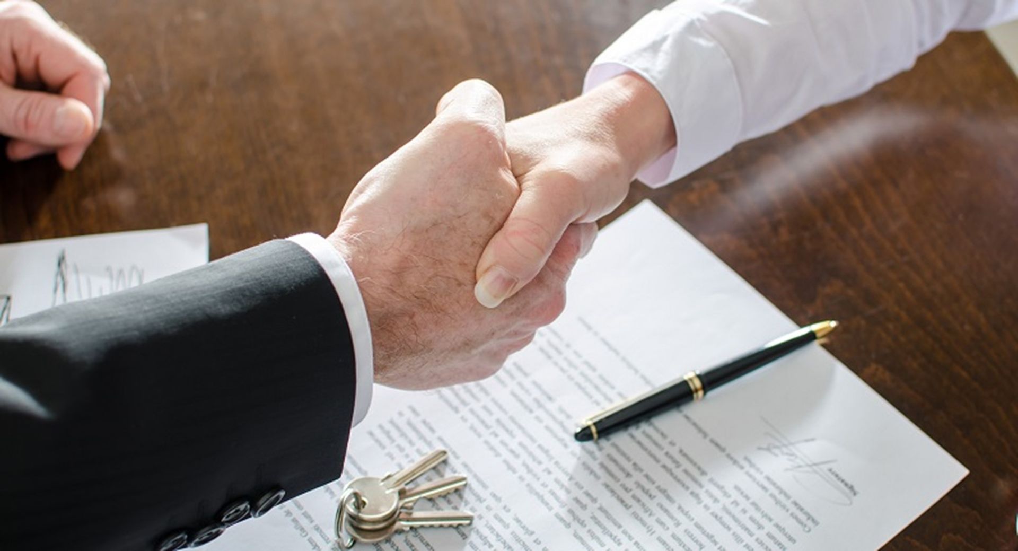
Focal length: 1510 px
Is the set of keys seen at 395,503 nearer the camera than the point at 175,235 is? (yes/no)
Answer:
Yes.
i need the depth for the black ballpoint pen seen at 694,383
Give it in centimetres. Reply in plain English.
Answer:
Its depth is about 72.5 cm.
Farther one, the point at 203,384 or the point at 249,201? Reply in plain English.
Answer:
Looks like the point at 249,201.
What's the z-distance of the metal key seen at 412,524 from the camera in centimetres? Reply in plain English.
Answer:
Approximately 66.9 cm.
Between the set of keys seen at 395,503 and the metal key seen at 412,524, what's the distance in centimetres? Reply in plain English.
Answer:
Best guess: 1.2 cm.
